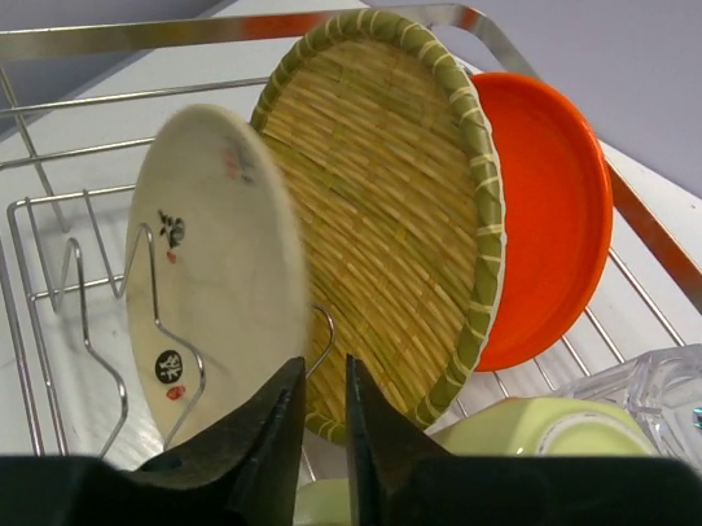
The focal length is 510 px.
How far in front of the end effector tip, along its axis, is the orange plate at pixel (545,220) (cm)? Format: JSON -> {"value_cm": 10.5}
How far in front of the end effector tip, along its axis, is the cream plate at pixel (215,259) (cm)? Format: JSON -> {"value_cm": 4.9}
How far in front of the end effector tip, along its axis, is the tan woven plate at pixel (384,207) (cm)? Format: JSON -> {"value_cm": 7.8}
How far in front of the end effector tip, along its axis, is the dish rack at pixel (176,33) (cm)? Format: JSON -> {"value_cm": 18.3}
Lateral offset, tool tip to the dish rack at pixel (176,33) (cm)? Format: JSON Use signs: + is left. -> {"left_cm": 7.8}
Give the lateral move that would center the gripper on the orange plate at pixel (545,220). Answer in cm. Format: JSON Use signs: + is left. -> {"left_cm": -10.1}
